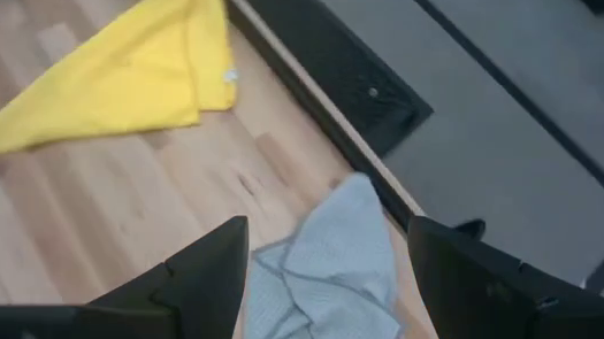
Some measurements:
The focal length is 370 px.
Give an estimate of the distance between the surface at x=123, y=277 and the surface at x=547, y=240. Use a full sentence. The estimated distance from the surface at x=547, y=240 to the surface at x=123, y=277 is 5.6 feet.
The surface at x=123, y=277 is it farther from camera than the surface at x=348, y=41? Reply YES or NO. NO
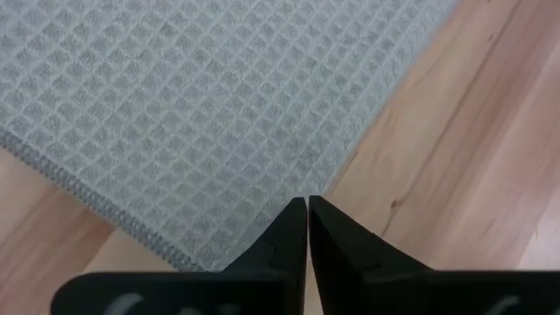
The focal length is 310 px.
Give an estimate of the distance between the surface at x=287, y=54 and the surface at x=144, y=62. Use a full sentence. The estimated distance from the surface at x=144, y=62 to the surface at x=287, y=54 is 0.2 feet.
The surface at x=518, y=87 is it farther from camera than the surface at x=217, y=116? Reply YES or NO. YES
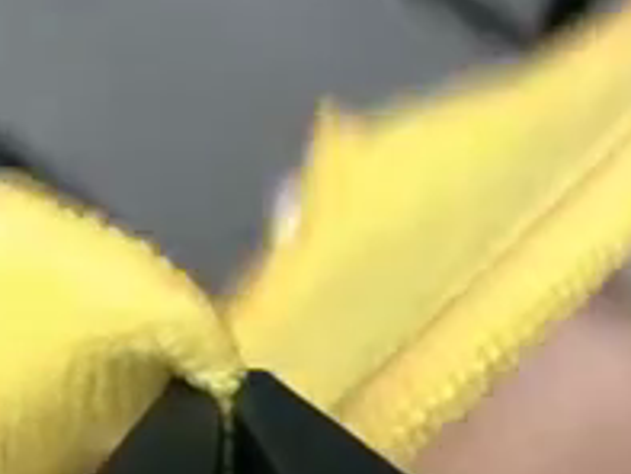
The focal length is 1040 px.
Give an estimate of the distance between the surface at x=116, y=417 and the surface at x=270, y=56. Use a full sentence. The estimated distance from the surface at x=270, y=56 to the surface at x=116, y=417 is 5.2 feet.
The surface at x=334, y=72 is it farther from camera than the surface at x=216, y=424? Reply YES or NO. YES
